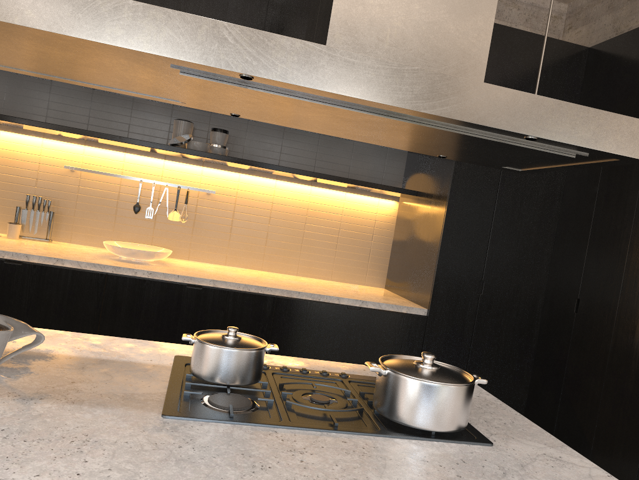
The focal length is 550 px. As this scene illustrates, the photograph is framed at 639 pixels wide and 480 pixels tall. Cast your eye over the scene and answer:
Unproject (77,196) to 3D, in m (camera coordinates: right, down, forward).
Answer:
(-1.91, -0.34, 4.37)

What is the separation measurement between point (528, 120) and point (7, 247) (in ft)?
11.1

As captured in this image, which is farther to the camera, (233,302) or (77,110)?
(77,110)

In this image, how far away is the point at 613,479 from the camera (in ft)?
4.28

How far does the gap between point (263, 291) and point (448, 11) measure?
2.70m

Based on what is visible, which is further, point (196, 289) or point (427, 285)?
point (427, 285)

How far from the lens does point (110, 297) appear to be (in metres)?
3.50

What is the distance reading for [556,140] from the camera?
4.08ft

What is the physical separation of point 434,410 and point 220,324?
2.47 meters

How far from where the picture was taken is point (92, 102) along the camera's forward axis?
4350mm

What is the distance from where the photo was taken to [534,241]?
406cm

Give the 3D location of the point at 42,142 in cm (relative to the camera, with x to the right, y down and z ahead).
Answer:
(-215, -75, 429)

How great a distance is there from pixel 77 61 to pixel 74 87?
136 inches

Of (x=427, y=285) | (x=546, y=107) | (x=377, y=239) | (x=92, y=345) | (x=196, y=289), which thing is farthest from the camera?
(x=377, y=239)

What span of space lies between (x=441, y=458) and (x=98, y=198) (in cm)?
383

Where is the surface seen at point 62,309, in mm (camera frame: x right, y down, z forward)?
(-1599, 429, 3447)

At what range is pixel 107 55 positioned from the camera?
45.0 inches

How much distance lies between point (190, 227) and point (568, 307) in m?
2.94

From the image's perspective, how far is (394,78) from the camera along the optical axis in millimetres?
1161

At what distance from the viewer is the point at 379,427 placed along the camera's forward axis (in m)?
1.37

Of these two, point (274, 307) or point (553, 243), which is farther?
point (553, 243)

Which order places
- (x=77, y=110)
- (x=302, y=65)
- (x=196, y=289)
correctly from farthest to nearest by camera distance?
(x=77, y=110)
(x=196, y=289)
(x=302, y=65)

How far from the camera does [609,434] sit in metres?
3.30
